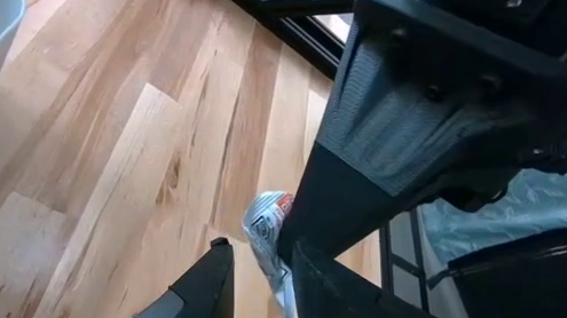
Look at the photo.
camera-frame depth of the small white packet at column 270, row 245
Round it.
5 inches

